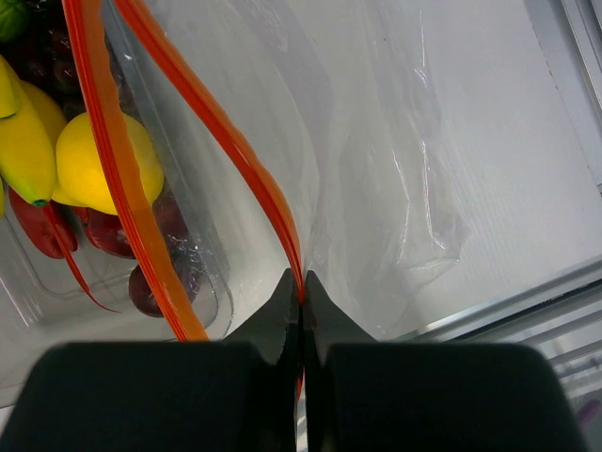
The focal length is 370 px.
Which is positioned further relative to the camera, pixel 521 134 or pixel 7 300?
pixel 7 300

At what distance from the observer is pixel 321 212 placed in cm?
35.0

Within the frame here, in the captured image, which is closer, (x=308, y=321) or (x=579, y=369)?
(x=308, y=321)

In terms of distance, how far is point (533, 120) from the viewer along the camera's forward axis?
31.4cm

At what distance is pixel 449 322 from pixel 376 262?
9.6cm

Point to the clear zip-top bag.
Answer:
[376, 188]

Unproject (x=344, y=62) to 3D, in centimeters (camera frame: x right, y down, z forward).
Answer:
(3.5, -14.6, 31.9)

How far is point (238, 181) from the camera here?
352 millimetres

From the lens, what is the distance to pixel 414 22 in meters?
0.31

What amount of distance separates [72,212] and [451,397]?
0.41 meters

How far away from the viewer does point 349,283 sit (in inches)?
14.36

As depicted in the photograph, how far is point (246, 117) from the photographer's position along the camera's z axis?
1.106ft

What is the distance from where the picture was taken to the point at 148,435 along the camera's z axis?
0.03m

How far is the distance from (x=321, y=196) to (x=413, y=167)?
0.288ft

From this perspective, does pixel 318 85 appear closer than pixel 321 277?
Yes

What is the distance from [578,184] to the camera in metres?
0.32

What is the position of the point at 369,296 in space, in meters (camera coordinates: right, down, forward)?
(0.064, 0.066, 0.366)

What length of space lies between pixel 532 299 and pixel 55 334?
1.676ft
